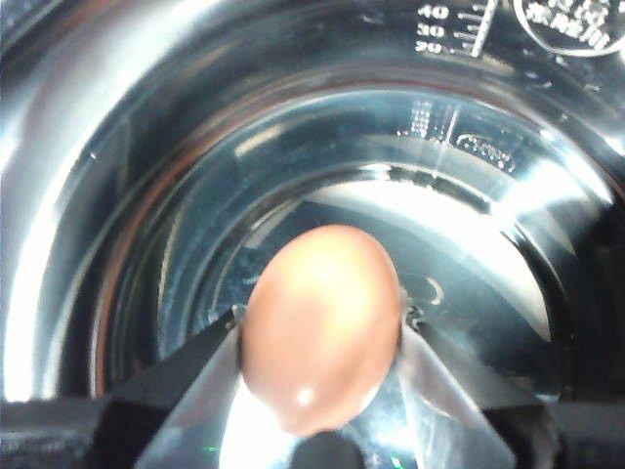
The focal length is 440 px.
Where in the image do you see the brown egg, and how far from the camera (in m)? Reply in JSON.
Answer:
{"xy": [320, 293], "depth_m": 0.112}

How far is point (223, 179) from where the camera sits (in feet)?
0.529

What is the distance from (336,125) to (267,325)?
0.082 metres

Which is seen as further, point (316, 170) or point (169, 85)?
point (316, 170)

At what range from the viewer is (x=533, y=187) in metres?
0.158

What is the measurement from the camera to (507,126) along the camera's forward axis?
14.5cm

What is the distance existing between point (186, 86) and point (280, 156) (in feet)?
0.163

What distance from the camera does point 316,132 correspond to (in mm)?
162

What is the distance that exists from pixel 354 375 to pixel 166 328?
89 mm

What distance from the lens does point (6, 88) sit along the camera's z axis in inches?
3.74

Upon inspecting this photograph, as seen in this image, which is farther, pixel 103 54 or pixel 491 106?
pixel 491 106

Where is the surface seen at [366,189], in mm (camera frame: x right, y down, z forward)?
(19, -18, 184)

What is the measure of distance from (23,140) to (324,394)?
93 mm

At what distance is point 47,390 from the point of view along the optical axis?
0.125 meters

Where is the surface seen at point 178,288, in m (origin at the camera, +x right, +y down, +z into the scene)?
(-0.054, 0.021, 0.169)

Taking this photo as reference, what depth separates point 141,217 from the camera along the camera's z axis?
0.482 feet

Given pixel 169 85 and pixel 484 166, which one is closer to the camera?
pixel 169 85

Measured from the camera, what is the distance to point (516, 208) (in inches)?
6.64
